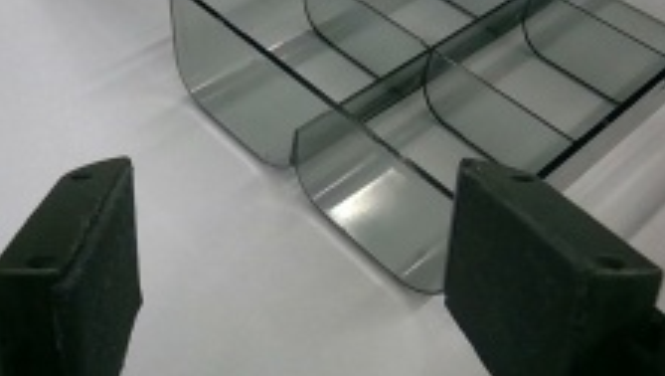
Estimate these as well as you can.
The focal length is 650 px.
Can you tell how far pixel x=559, y=16 is from the camera (centimeters)?
=> 26.1 centimetres
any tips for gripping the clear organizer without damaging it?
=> Grip one of its thin walls gently and avoid squeezing hard, since the plastic could crack or scratch.
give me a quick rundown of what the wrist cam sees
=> A transparent, smoky-tinted tray with several compartments sits on a plain pale surface. Two dark gripper fingers are open in the foreground, and there's a bright reflection on the tray's near side.
Does pixel x=243, y=276 lie farther from the camera than the box at x=484, y=46? Return a boolean.
=> false
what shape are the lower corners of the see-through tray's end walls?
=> rounded
Give the depth of pixel x=362, y=189 relative to the camera. Answer in centimeters.
=> 18.1 centimetres
